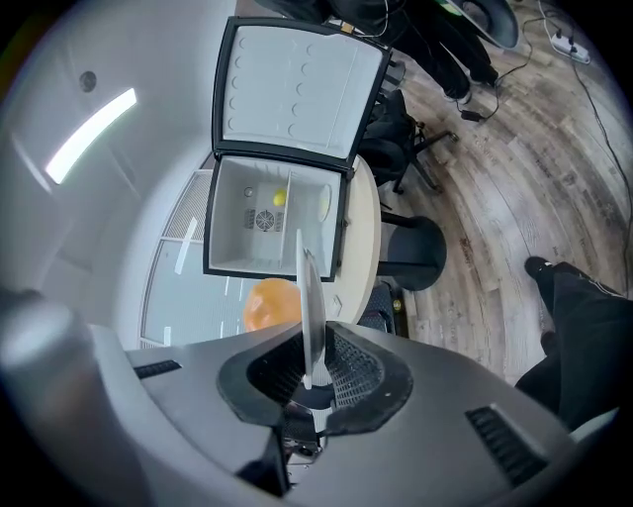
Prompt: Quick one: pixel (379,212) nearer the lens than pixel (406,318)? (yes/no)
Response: yes

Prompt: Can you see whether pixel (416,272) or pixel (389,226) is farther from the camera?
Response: pixel (389,226)

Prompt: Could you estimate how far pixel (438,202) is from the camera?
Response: approximately 81.7 cm

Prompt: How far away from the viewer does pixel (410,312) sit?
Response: approximately 97.4 cm

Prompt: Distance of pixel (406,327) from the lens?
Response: approximately 97.3 cm

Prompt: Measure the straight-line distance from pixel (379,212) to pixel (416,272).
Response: approximately 61.4 cm

